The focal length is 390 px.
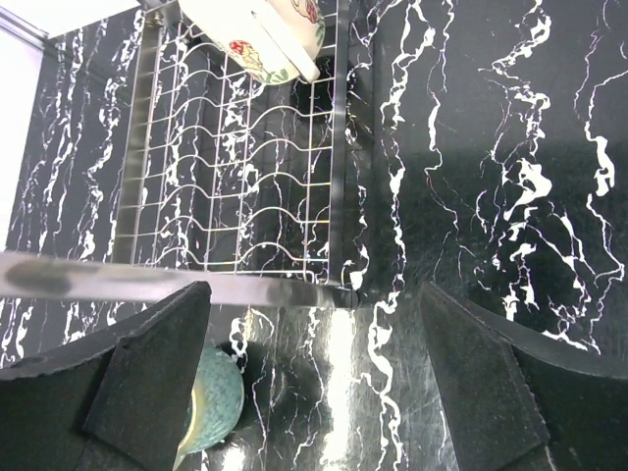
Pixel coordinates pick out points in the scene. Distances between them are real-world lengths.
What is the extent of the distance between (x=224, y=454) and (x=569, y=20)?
0.566 m

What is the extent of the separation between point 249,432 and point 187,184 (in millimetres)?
320

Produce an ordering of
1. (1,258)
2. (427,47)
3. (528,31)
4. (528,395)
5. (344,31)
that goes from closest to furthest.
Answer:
(528,395)
(1,258)
(528,31)
(427,47)
(344,31)

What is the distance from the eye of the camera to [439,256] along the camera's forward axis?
0.367m

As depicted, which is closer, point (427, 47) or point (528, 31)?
point (528, 31)

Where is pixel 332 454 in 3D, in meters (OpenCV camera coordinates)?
(0.014, 0.213, 0.378)

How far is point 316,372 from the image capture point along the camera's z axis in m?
0.400

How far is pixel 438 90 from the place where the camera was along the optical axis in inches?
15.56

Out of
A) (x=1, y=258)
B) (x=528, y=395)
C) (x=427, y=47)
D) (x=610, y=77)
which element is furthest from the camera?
(x=427, y=47)

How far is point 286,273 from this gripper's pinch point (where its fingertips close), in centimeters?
28.8

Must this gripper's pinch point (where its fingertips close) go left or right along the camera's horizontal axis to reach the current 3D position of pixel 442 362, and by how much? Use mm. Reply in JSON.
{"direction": "right", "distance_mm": 42}

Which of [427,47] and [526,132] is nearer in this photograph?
[526,132]

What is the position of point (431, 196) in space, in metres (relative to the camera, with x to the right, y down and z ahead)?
(0.112, -0.043, 0.380)

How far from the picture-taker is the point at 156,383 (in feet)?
0.328

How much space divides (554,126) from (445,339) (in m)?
0.314

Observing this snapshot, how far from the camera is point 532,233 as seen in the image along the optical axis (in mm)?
336

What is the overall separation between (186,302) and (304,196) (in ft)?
1.072

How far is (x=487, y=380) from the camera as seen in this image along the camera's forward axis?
90 millimetres

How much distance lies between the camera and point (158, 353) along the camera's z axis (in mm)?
101

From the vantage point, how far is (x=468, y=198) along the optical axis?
36.4cm

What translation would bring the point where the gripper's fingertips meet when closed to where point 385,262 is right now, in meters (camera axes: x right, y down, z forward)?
(0.070, 0.004, 0.239)

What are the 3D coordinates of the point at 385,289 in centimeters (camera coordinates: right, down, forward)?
(6.7, 5.0, 38.4)

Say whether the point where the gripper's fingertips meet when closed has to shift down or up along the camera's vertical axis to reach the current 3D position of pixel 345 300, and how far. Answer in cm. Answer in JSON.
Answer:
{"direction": "down", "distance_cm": 3.9}

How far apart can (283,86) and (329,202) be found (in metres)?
0.171

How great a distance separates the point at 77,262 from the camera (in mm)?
192

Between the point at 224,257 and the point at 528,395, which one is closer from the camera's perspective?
the point at 528,395

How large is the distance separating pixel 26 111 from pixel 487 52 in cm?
82.0
